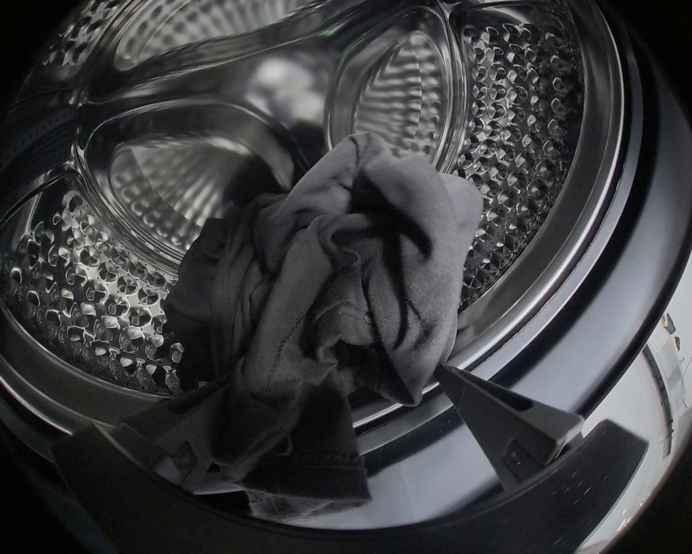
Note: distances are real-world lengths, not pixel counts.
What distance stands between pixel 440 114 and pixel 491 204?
155 mm

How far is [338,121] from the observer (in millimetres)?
150

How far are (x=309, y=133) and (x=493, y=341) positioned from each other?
22.2cm

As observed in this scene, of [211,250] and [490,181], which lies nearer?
[211,250]

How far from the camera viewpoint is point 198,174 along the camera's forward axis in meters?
0.147

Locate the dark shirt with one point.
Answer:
(338, 274)

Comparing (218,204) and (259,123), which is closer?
(259,123)

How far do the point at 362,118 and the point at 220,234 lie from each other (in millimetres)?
181

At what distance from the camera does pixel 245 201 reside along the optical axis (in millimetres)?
186

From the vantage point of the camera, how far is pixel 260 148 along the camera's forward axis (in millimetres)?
147

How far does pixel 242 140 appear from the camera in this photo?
13.8cm

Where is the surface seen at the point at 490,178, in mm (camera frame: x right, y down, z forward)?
(176, -119, 174)

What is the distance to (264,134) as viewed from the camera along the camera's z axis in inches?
5.50

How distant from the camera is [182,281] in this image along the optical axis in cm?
11.0

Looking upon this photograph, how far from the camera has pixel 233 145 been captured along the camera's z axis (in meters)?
0.139

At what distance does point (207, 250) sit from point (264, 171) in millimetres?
100

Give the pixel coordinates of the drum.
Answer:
(505, 144)

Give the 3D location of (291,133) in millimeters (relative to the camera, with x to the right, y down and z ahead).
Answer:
(-50, -134, 145)
